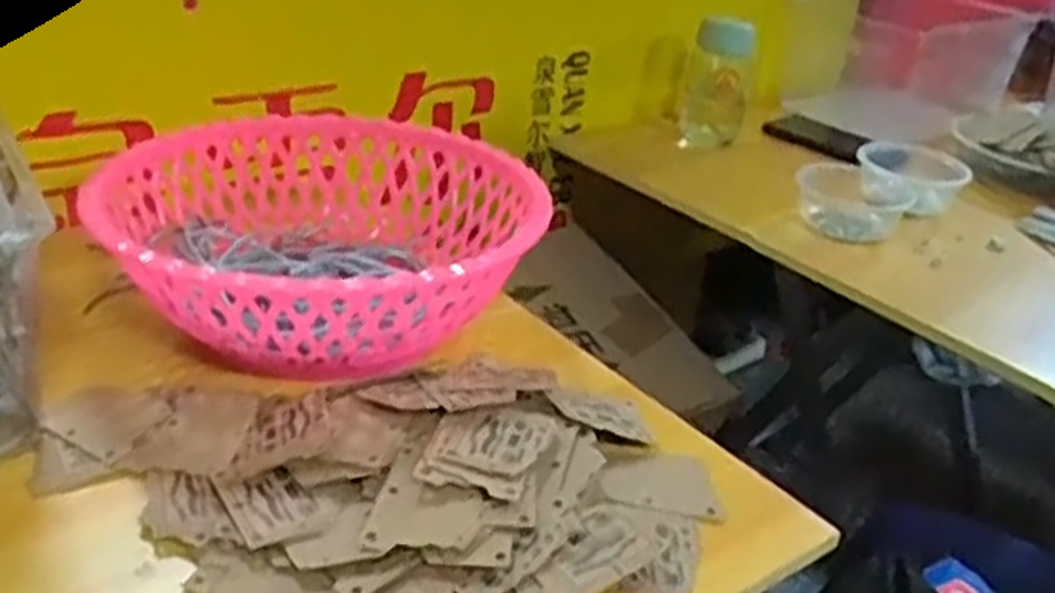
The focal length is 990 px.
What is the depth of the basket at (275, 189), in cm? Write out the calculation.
Opposite edges: (75, 210), (555, 210)
Real span ≈ 34.6 cm
Apparent span = 555 − 75 = 480 px
Distance from the camera = focal length × real span / apparent span = 990 × 34.6 / 480 = 71.4 cm
